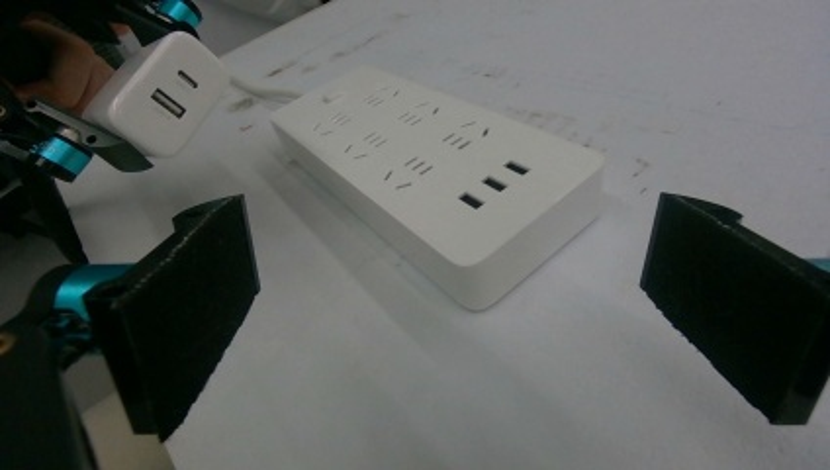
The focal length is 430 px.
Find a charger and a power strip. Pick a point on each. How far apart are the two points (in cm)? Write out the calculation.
Charger: at (157, 98), depth ≈ 15.9 cm
Power strip: at (474, 190), depth ≈ 18.9 cm
Offset across the image ≈ 12.7 cm
Depth offset = 18.9 − 15.9 = 3.0 cm
Straight-line distance = √(offset across the image² + depth offset²) = √(12.7² + 3.0²) = 13.0 cm
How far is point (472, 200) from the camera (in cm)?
18.4
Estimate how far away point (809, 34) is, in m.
0.27
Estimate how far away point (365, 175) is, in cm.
21.8
